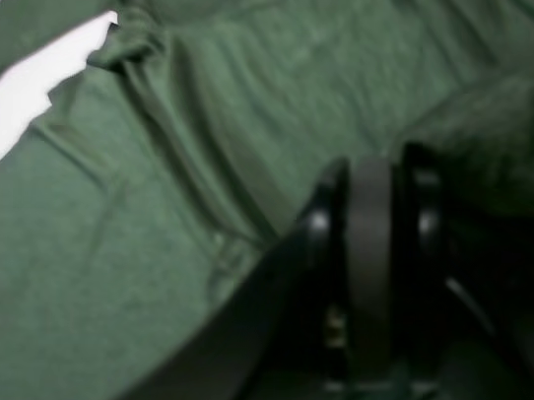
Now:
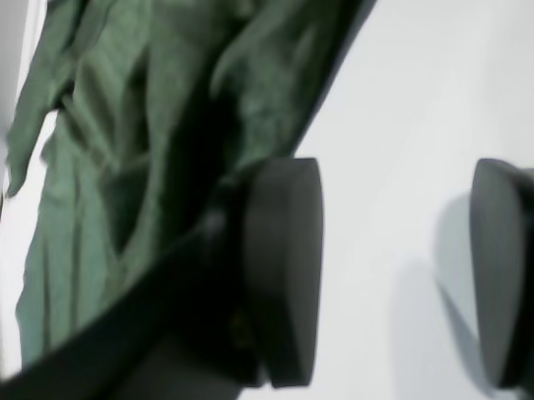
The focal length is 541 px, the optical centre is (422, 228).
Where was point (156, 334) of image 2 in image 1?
on the gripper
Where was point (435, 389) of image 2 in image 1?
out of view
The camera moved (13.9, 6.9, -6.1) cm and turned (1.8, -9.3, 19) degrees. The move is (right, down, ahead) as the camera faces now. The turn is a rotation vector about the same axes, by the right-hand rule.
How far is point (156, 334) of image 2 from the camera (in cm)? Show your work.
Match in image 1: it moves with the camera, so can't triangulate
Estimated depth ≈ 6.8 cm
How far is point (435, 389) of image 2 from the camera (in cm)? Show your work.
Match in image 1: out of view, so can't triangulate
Estimated depth ≈ 14.5 cm
